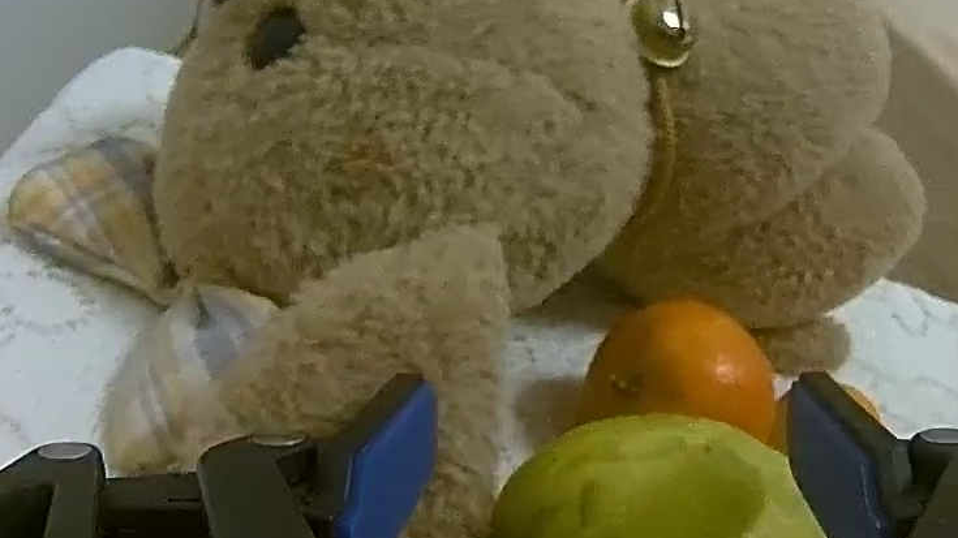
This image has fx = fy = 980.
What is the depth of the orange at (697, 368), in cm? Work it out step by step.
Physical size ≈ 4.3 cm
Opposite edges: (593, 356), (774, 377)
Size in the image = √((774 - 593)² + (377 - 356)²) = 182 px
Depth = focal length · physical size / size in the image = 980 · 4.3 / 182 = 23.2 cm
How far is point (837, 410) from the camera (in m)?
0.12
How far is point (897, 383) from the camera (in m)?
0.33
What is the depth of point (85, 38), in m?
0.91
